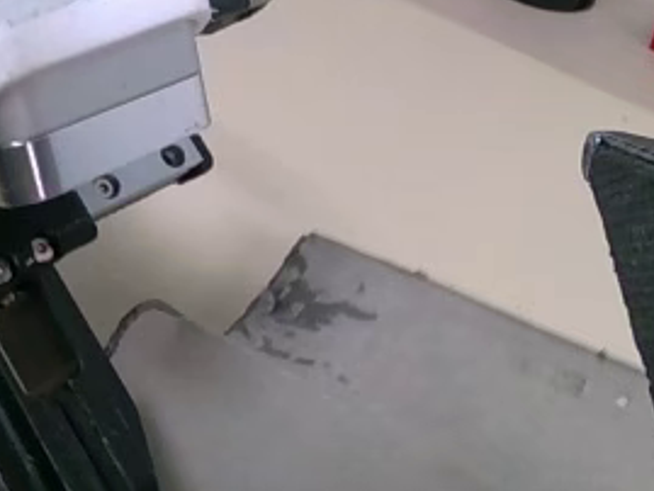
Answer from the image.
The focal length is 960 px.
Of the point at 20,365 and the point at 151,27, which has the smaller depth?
Looks like the point at 151,27.

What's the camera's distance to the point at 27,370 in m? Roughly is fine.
The depth is 0.18 m.

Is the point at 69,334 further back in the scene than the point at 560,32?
nope

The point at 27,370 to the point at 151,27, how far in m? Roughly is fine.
Straight line: 0.07 m.

